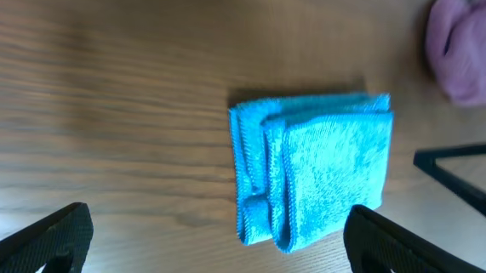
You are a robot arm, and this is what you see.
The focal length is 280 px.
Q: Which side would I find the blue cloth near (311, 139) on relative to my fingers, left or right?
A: Right
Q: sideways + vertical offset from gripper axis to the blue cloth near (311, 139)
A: Right by 7.3 cm, down by 3.3 cm
